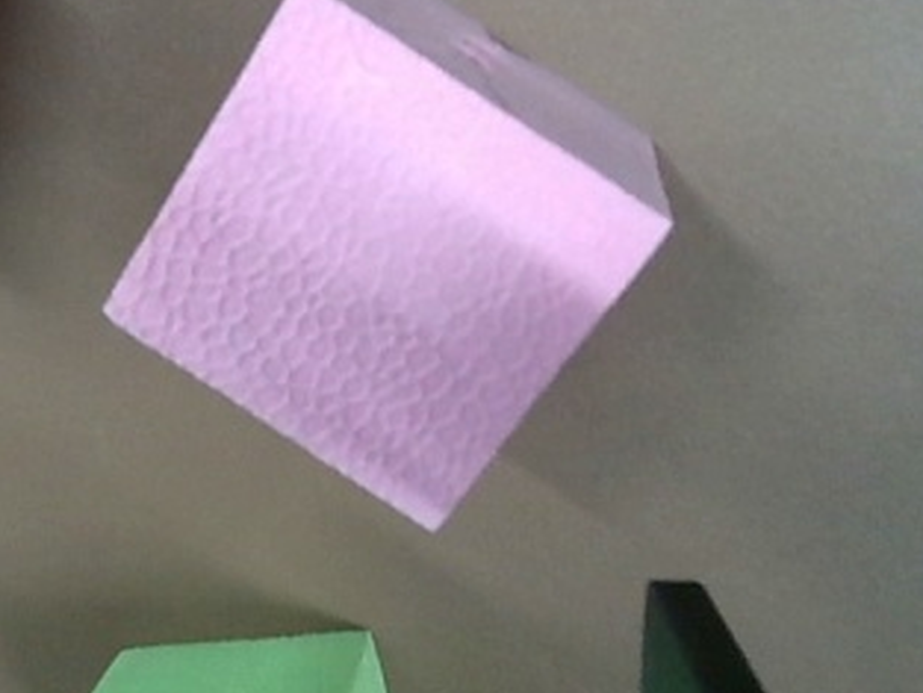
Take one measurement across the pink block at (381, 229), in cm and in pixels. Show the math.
Actual size ≈ 5.9 cm
Endpoints: (216, 121), (571, 354)
Apparent size = √((571 − 216)² + (354 − 121)²) = 425 px
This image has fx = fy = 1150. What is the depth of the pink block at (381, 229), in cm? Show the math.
Depth = focal length × actual size / apparent size = 1150 × 5.9 / 425 = 16.0 cm
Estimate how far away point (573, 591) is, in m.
0.237
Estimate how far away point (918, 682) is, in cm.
22.8
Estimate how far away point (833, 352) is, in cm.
21.4
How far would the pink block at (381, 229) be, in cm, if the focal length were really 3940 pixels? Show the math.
Depth = focal length × actual size / apparent size = 3940 × 5.9 / 425 = 54.7 cm
